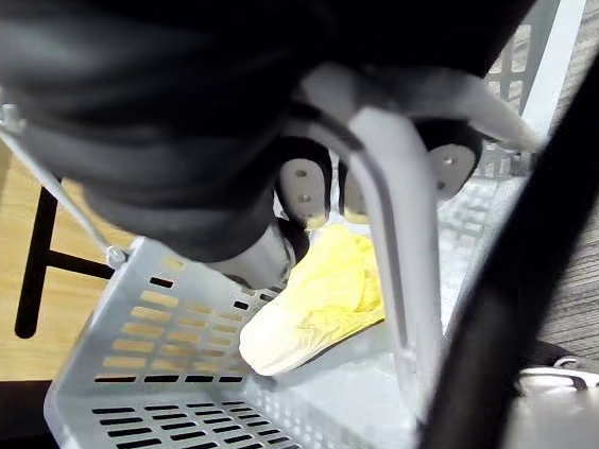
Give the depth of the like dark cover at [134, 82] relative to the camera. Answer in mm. around 48 millimeters
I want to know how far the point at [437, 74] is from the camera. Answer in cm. around 6.5 centimeters
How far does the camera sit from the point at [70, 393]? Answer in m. around 0.249 meters
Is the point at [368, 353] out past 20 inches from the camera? no
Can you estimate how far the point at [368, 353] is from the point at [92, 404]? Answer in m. around 0.237 meters
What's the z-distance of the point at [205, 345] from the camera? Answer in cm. around 31.9 centimeters
